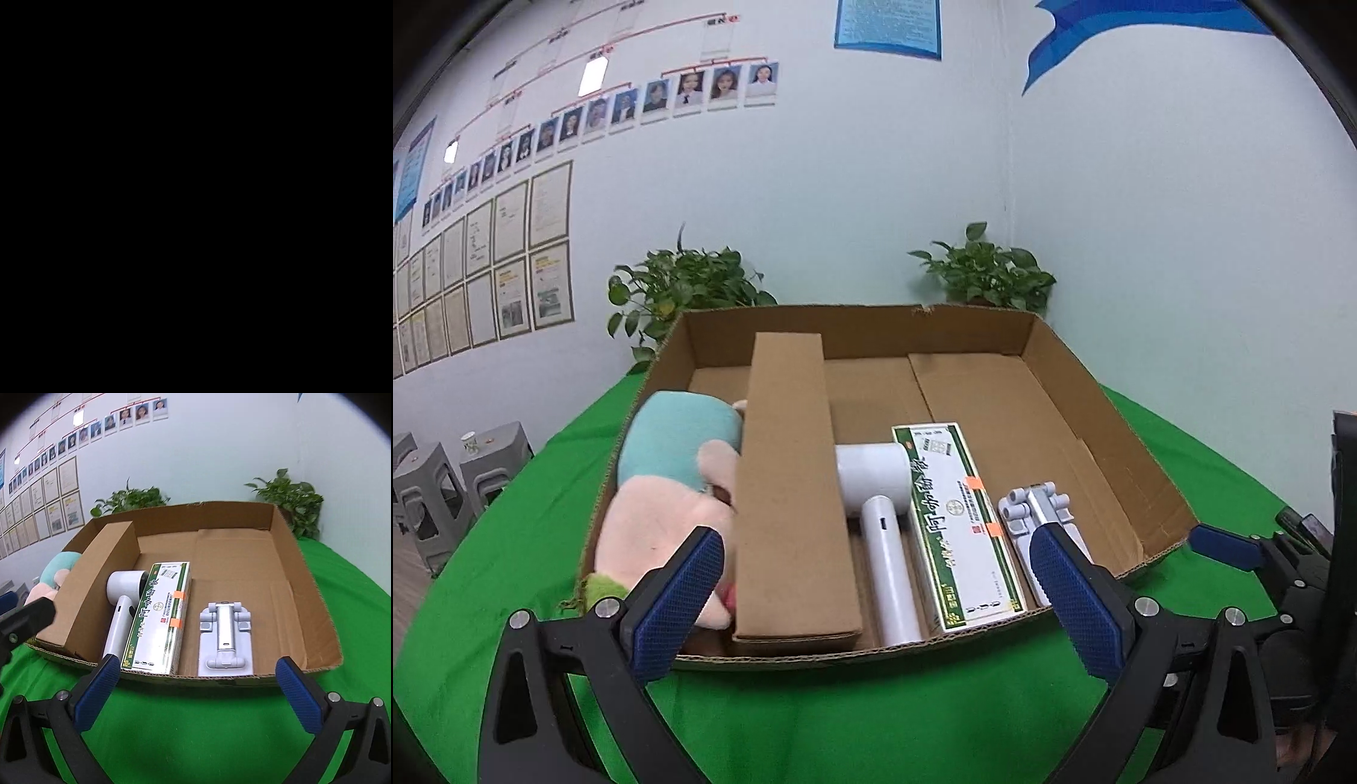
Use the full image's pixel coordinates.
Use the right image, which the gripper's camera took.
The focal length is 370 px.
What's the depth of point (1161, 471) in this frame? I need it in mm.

Looks like 288 millimeters.

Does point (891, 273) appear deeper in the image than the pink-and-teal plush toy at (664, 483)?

Yes.

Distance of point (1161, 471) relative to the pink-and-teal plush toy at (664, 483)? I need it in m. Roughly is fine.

Just about 0.42 meters.

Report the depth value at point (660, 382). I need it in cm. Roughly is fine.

Roughly 33 centimeters from the viewpoint.

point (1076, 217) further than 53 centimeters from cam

Yes.

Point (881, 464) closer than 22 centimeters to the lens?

No.

